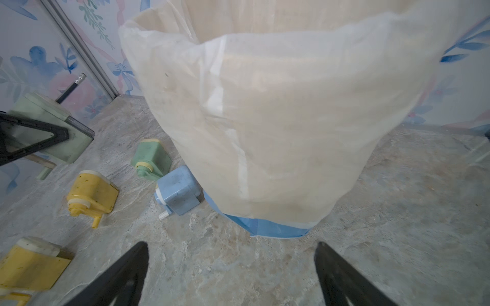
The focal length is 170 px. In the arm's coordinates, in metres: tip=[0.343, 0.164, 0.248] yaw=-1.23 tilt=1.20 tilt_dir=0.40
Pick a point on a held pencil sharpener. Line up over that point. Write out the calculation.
Held pencil sharpener: at (50, 116)
Going straight down, the gripper lands at: (255, 294)
Error right in the image ≈ -0.262 m
Error up in the image ≈ 0.166 m
Image right, in the arm's axes = (cos(yaw), sin(yaw)) = (cos(-1.23), sin(-1.23)) = (0.334, -0.942)
Image up, in the arm's axes = (-sin(yaw), cos(yaw)) = (0.942, 0.334)
Move = error right · image right + error up · image up = -0.262 · (0.334, -0.942) + 0.166 · (0.942, 0.334) = (0.069, 0.302) m
New position = tip + move = (0.343, 0.164) + (0.069, 0.302) = (0.412, 0.466) m
Distance to move = √(0.069² + 0.302²) = 0.310 m
Lined up before moving (within 0.02 m)? 0.310 ≥ 0.02, so no
